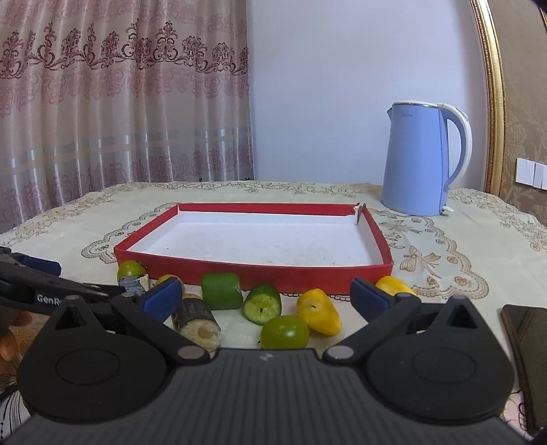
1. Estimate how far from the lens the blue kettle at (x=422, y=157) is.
The blue kettle at (x=422, y=157) has a depth from the camera of 418mm.
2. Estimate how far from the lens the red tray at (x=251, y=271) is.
The red tray at (x=251, y=271) has a depth from the camera of 234mm.
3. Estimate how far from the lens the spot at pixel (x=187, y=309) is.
The spot at pixel (x=187, y=309) has a depth from the camera of 173mm.
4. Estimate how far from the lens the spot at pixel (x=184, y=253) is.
The spot at pixel (x=184, y=253) has a depth from the camera of 325mm.
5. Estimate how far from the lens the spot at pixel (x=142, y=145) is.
The spot at pixel (x=142, y=145) has a depth from the camera of 1018mm.
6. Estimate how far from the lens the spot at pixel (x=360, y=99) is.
The spot at pixel (x=360, y=99) has a depth from the camera of 1023mm.
